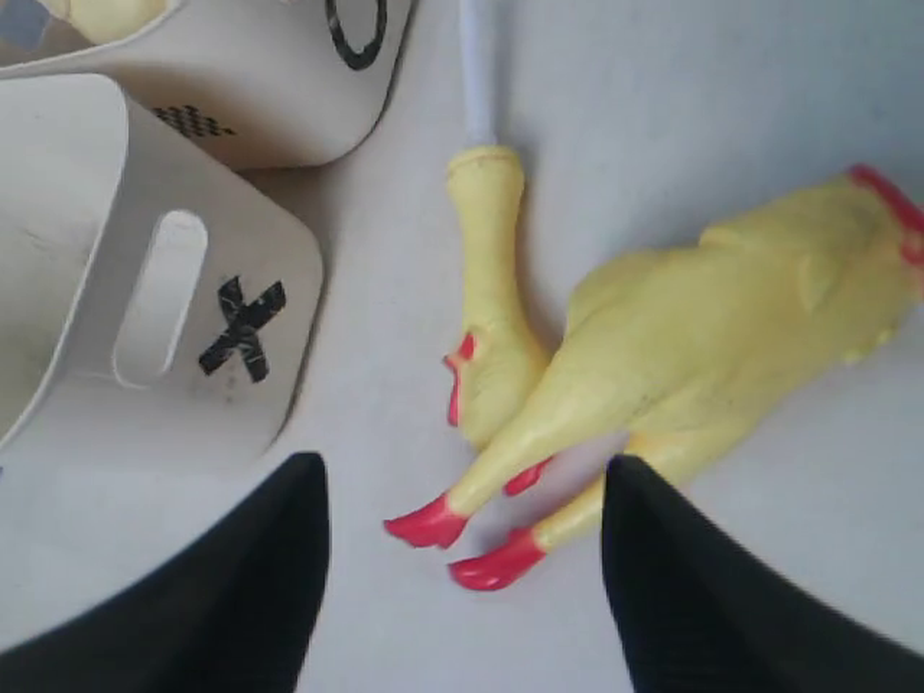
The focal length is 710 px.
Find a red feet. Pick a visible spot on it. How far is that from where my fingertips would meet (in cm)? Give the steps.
Where the fingertips would meet: pixel (470, 503), depth ≈ 12.0 cm
Red feet: pixel (498, 569), depth ≈ 29.4 cm
Ahead = object depth − fingertip depth = 29.4 − 12.0 = 17.4 cm
Right of the fingertips ≈ 1.4 cm
Down from the fingertips ≈ 7.3 cm
Distance = √(ahead² + right² + down²) = √(17.4² + 1.4² + 7.3²) = 18.9 cm
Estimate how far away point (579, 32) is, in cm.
39.0
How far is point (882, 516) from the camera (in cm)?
25.6
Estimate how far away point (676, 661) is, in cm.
8.5
